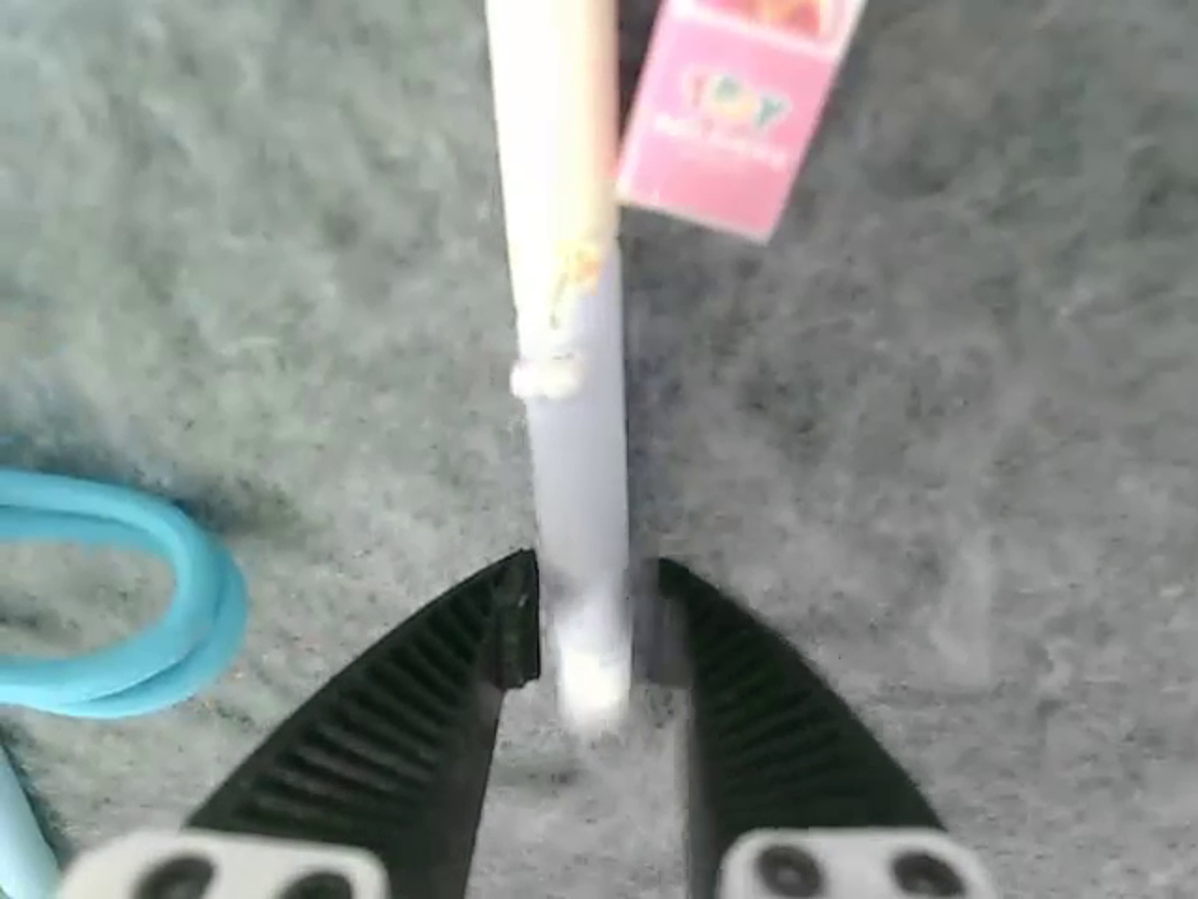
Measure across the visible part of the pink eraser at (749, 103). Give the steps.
Real size ~ 1.7 cm
Endpoints: (640, 72), (816, 123)
Size in the image = sqrt((816 - 640)**2 + (123 - 72)**2) = 183 px
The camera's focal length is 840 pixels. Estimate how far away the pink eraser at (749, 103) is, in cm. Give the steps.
Depth = focal length * real size / size in the image = 840 * 1.7 / 183 = 7.8 cm
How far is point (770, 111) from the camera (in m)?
0.079
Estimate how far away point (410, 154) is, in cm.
9.8
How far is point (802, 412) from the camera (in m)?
0.113
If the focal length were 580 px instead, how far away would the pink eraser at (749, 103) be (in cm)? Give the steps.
Depth = focal length * real size / size in the image = 580 * 1.7 / 183 = 5.4 cm
